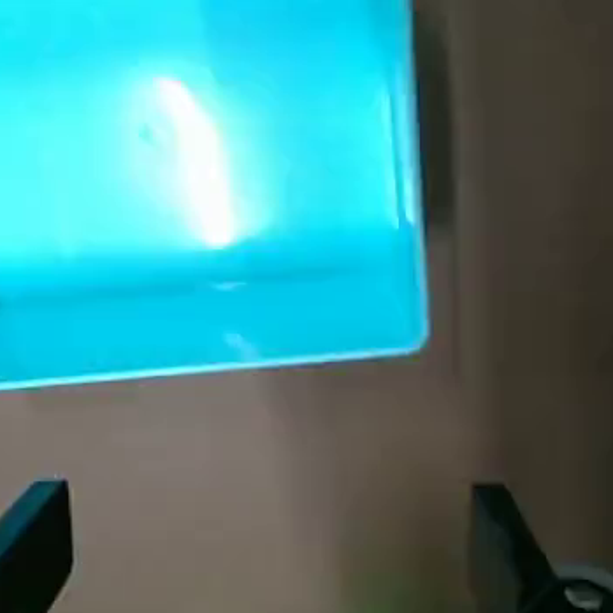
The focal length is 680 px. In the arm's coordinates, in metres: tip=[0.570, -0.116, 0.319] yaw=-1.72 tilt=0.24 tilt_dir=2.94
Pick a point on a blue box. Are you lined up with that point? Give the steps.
Blue box: at (99, 139)
Going straight down, the gripper lands at: (311, 181)
Gap right in the picture ≈ -0.137 m
Gap up in the picture ≈ 0.028 m
Picture right, in the arm's axes = (cos(yaw), sin(yaw)) = (cos(-1.72), sin(-1.72)) = (-0.149, -0.989)
Picture up, in the arm's axes = (-sin(yaw), cos(yaw)) = (0.989, -0.149)
Move = gap right × picture right + gap up × picture up = -0.137 × (-0.149, -0.989) + 0.028 × (0.989, -0.149) = (0.048, 0.131) m
Target = tip + move = (0.570, -0.116) + (0.048, 0.131) = (0.618, 0.015) m
Distance to move = √(0.048² + 0.131²) = 0.140 m
Lined up (within 0.02 m)? 0.140 ≥ 0.02, so no
